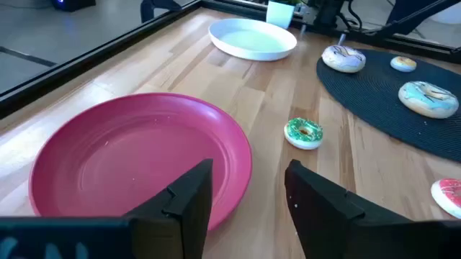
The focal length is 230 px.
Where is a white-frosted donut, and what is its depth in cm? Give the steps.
Location: (343, 58)
Endpoints: (323, 52), (364, 65)
Apparent size = √((364 − 323)² + (65 − 52)²) = 43 px
Physical size ≈ 8.1 cm
Distance from the camera = focal length × physical size ÷ apparent size = 230 × 8.1 ÷ 43 = 43.3 cm
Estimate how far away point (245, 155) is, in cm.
24.6
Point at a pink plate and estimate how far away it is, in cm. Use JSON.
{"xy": [133, 142], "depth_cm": 26.3}
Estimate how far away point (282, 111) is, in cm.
34.8
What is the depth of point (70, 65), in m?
0.347
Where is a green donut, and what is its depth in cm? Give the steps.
Location: (298, 123)
Endpoints: (287, 126), (322, 134)
Apparent size = √((322 − 287)² + (134 − 126)²) = 36 px
Physical size ≈ 4.4 cm
Distance from the camera = focal length × physical size ÷ apparent size = 230 × 4.4 ÷ 36 = 28.1 cm
